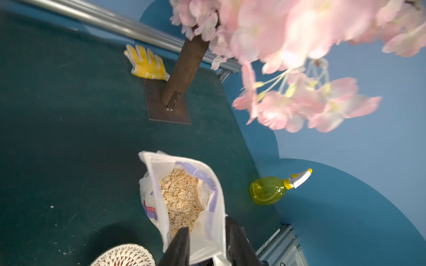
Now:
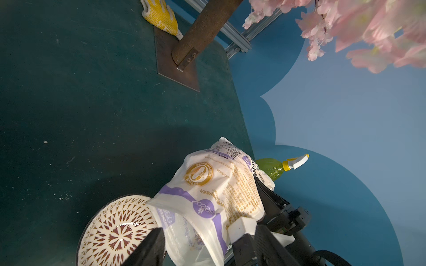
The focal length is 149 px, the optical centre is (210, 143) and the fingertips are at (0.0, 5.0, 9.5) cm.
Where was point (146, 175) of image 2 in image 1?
[140, 218]
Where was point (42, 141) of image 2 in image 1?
[49, 206]
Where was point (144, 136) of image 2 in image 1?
[137, 181]
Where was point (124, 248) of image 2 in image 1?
out of view
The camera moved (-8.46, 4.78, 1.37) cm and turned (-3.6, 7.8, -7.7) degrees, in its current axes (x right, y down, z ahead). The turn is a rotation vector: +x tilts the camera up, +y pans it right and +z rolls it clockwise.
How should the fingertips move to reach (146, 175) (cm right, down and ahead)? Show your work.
In image 1: (140, 218)
Lens distortion: small
Corrected for the turn = (140, 218) rotated by (3.6, -7.8, 7.7) degrees = (106, 200)
Shift in x = 106 - 146 = -40 px
Pixels from centre = 106 - 210 = -104 px
Depth = (focal length * move right - pixels from centre * move ahead) / shift = (149 * (-8.46) - (-104) * 1.37) / (-40) = (-1260.54 - (-142.48)) / (-40) = -1118.06 / (-40) = 28.0 cm
Right of the camera: about -12.0 cm
Down from the camera: about 5.6 cm
Offset = (right, down, depth) - fingertips = (-12.0, 5.6, 28.0) - (0.0, 5.0, 9.5) = (-12.0, 0.6, 18.5) cm
Between the fingers? no
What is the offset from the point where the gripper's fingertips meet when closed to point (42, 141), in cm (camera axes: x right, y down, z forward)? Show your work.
In image 1: (49, 206)
Lens distortion: small
Corrected for the turn = (49, 206) rotated by (3.6, -7.8, 7.7) degrees = (-6, 179)
Shift in x = -6 - 42 = -48 px
Pixels from centre = -6 - 210 = -216 px
Depth = (focal length * move right - pixels from centre * move ahead) / shift = (149 * (-8.46) - (-216) * 1.37) / (-48) = (-1260.54 - (-295.92)) / (-48) = -964.62 / (-48) = 20.1 cm
Right of the camera = (x - centre x) * depth / focal length = (42 - 210) * 20.1 / 149 = -22.7 cm
Down from the camera = (y - centre y) * depth / focal length = (141 - 143) * 20.1 / 149 = -0.3 cm
Offset = (right, down, depth) - fingertips = (-22.7, -0.3, 20.1) - (0.0, 5.0, 9.5) = (-22.7, -5.3, 10.6) cm
Between the fingers? no
